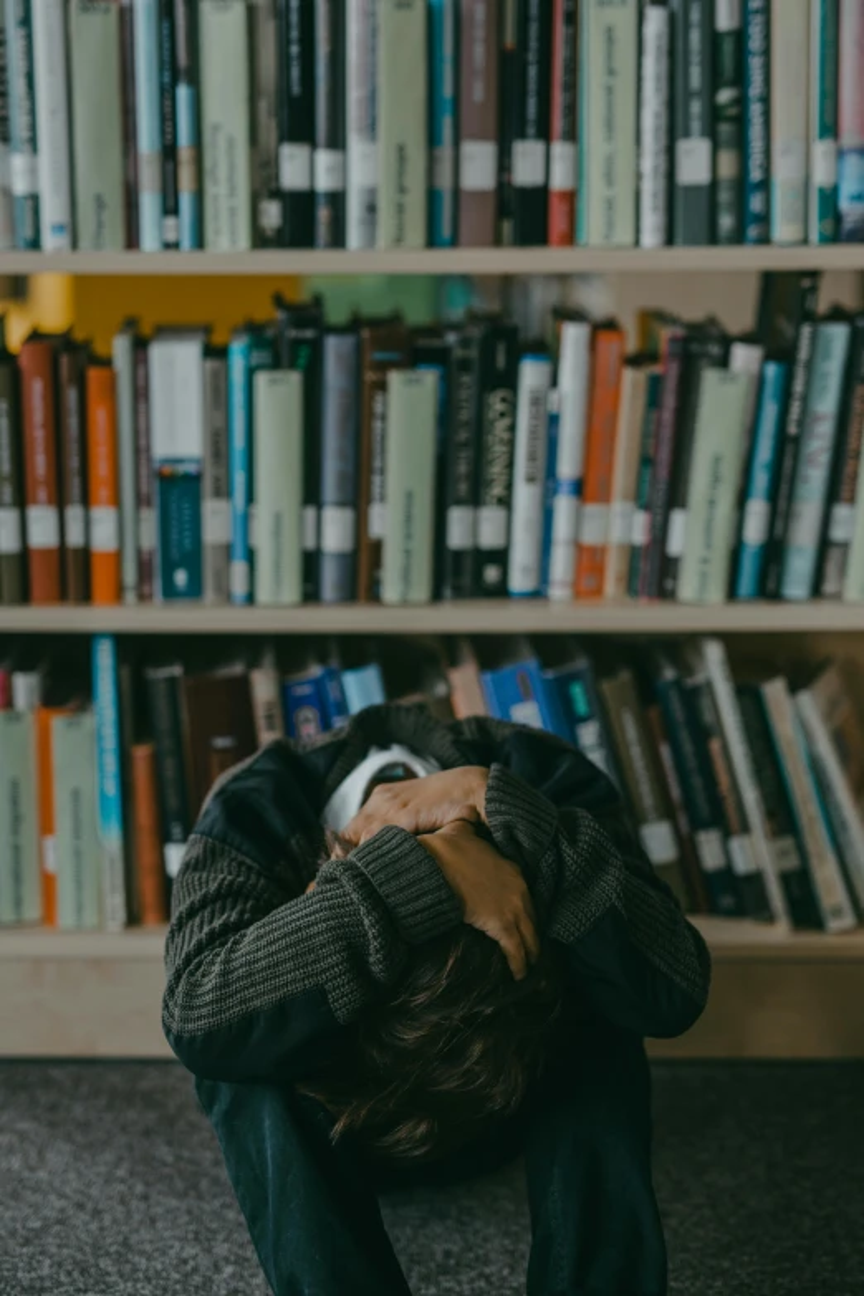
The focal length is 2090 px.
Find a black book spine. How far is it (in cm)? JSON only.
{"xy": [494, 456], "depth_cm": 180.9}
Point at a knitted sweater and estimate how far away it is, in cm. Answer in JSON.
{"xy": [401, 899], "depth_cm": 146.0}
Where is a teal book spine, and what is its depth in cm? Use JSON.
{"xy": [813, 459], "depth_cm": 181.8}
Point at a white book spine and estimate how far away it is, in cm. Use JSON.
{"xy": [570, 452], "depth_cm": 180.9}
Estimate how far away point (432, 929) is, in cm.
146.0
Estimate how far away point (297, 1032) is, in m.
1.47
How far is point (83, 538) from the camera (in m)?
1.83
